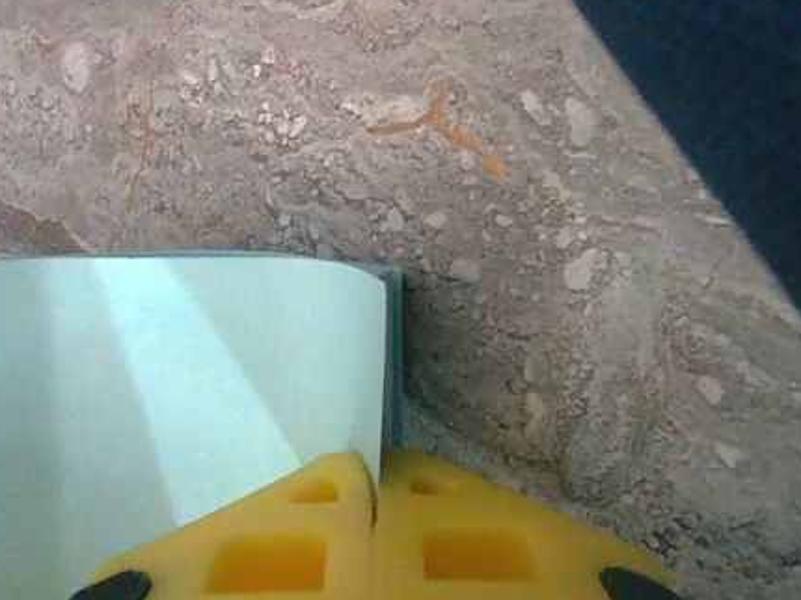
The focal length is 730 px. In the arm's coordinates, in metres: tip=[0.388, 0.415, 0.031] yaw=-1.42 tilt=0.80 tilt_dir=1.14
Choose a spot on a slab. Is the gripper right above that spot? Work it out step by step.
Slab: pixel (140, 401)
Going straight down, the gripper lands at: (421, 467)
Error right in the image: about -0.045 m
Error up in the image: about 0.006 m
Image right, in the arm's axes = (cos(yaw), sin(yaw)) = (cos(-1.42), sin(-1.42)) = (0.150, -0.989)
Image up, in the arm's axes = (-sin(yaw), cos(yaw)) = (0.989, 0.150)
Move = error right * image right + error up * image up = -0.045 * (0.150, -0.989) + 0.006 * (0.989, 0.150) = (-0.001, 0.045) m
New position = tip + move = (0.388, 0.415) + (-0.001, 0.045) = (0.387, 0.460) m
Distance to move = sqrt((-0.001)^2 + 0.045^2) = 0.045 m
Lined up (within 0.02 m)? 0.045 >= 0.02, so no
